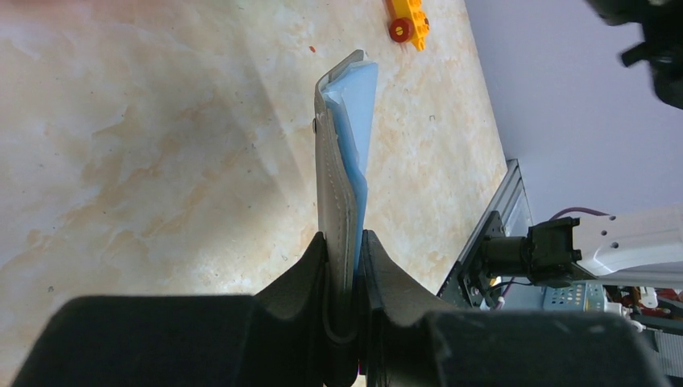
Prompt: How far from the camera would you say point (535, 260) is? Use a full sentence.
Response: Looking through the camera, point (535, 260) is about 48.0 centimeters away.

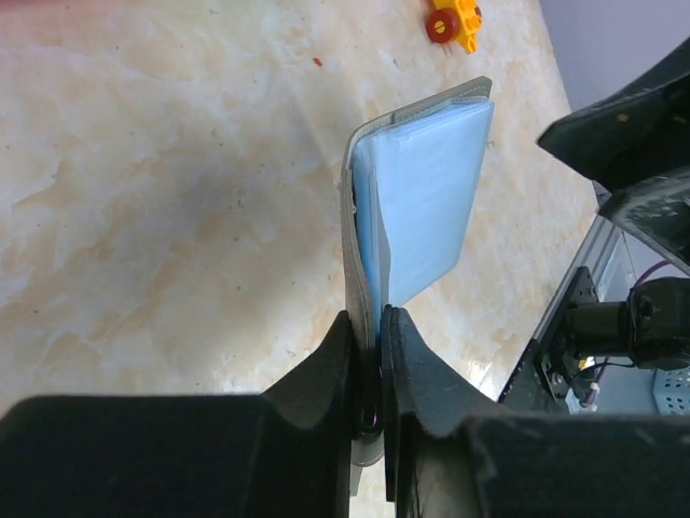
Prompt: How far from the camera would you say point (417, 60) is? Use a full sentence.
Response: Looking through the camera, point (417, 60) is about 39.0 centimeters away.

